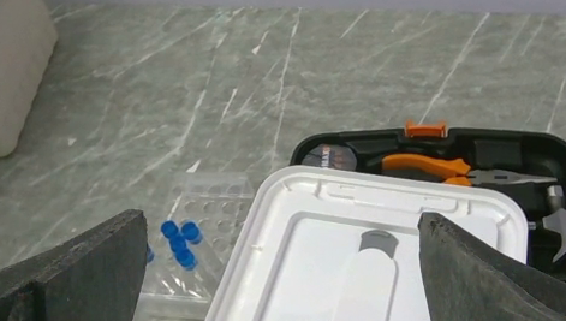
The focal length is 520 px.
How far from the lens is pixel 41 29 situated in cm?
71.7

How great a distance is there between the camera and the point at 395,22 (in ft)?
2.118

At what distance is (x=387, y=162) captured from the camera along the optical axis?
0.479 meters

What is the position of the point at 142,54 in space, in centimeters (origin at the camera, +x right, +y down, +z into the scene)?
(-19.2, -14.4, 71.7)

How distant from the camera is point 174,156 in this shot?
0.582 metres

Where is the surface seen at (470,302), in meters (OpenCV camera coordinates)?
(0.037, 0.028, 0.101)

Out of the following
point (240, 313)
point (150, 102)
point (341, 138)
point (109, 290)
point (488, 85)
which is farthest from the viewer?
point (150, 102)

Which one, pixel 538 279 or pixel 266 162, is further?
pixel 266 162

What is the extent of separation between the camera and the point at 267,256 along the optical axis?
1.396ft

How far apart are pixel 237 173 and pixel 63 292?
413 millimetres

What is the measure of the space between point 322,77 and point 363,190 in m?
0.206

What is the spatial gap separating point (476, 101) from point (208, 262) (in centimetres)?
31.5

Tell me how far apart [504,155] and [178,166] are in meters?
0.331

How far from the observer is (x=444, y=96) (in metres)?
0.551

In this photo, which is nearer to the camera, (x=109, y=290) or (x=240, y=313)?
(x=109, y=290)

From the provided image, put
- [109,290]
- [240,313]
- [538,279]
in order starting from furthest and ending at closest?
[240,313]
[109,290]
[538,279]

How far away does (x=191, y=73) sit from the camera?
2.192ft

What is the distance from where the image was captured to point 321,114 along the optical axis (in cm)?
57.2

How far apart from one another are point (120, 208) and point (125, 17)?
360 millimetres

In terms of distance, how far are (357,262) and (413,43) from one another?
315 mm

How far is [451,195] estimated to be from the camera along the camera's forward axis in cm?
42.2

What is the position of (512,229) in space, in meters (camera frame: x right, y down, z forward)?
(0.176, 0.052, 0.393)
